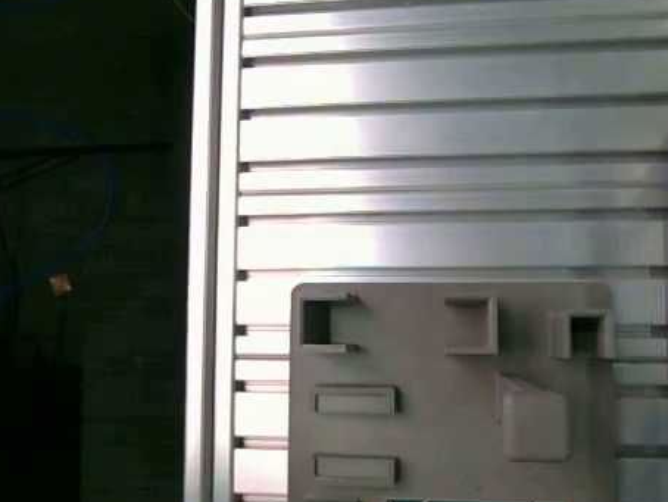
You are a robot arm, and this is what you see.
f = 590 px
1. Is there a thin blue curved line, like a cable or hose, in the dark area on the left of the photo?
Yes, there is.
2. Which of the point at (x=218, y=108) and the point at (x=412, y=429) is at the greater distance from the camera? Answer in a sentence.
In this photo, of the point at (x=218, y=108) and the point at (x=412, y=429), the more distant one is the point at (x=218, y=108).
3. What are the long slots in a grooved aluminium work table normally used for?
They are normally used for bolting or clamping fixtures and parts in place.
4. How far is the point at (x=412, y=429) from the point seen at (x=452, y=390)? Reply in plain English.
Straight-line distance, the point at (x=412, y=429) to the point seen at (x=452, y=390): 0.038 meters.
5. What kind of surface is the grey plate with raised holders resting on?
It is resting on a silvery metal surface with long parallel grooves.
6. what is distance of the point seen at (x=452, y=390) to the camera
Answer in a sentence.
From where the picture was taken, the point seen at (x=452, y=390) is about 0.385 meters away.
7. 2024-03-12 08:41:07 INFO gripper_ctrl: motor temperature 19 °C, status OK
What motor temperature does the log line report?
The log line reports a motor temperature of 19 °C.
